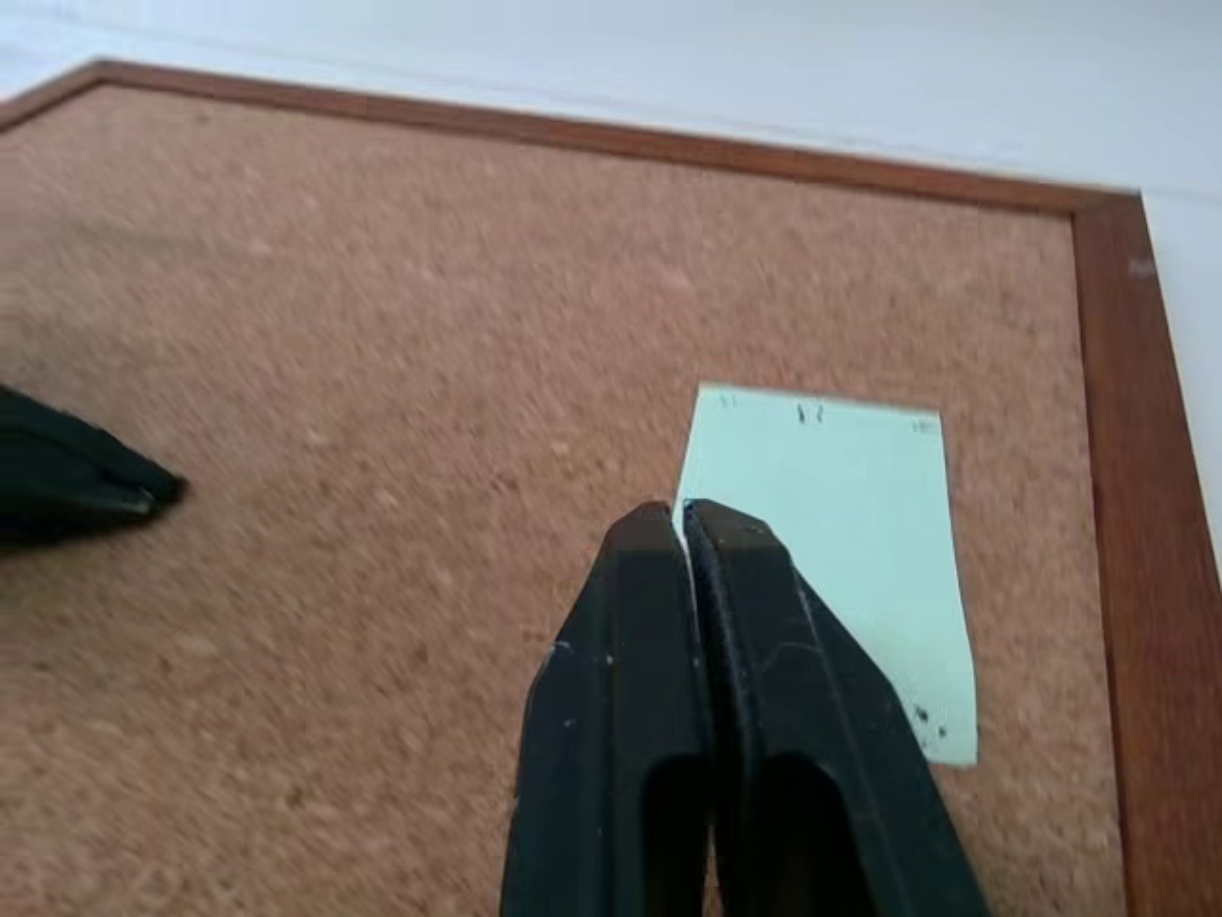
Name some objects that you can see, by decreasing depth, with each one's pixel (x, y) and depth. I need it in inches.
1. cork board: [407, 384]; 6.7 in
2. light green paper: [858, 497]; 5.6 in

